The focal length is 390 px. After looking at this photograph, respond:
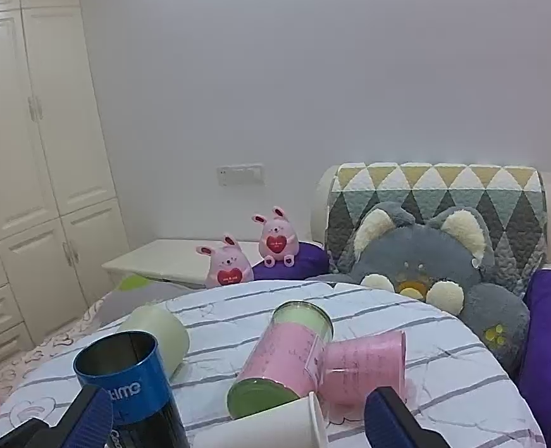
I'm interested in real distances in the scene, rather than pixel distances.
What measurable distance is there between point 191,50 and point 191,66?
0.074 metres

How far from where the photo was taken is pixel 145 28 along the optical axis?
1.698 m

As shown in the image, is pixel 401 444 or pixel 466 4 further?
pixel 466 4

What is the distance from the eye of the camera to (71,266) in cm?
195.1

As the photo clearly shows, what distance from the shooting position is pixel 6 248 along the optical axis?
5.365ft

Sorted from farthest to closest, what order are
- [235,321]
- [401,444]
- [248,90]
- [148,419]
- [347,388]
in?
1. [248,90]
2. [235,321]
3. [347,388]
4. [148,419]
5. [401,444]

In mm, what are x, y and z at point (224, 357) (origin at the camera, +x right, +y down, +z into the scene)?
(-57, 152, 424)

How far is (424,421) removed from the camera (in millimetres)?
278

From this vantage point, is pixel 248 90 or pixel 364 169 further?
pixel 248 90

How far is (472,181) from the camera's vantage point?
1.019 meters

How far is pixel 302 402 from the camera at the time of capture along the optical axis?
0.232 m

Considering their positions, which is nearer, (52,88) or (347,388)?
(347,388)

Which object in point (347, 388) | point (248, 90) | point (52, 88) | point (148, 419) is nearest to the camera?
point (148, 419)

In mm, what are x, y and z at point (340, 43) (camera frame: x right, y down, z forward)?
(230, -628, 1236)

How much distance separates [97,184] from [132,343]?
204.9 centimetres

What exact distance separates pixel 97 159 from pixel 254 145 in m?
1.074

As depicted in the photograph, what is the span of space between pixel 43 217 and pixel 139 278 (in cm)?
77.2

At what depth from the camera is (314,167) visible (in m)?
1.445

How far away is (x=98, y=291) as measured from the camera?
208.2 cm

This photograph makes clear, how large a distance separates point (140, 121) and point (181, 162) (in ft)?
1.167

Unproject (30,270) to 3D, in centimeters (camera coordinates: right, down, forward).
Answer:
(-127.5, 20.2, 174.3)

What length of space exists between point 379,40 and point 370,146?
0.370 m

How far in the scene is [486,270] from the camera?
2.840 feet
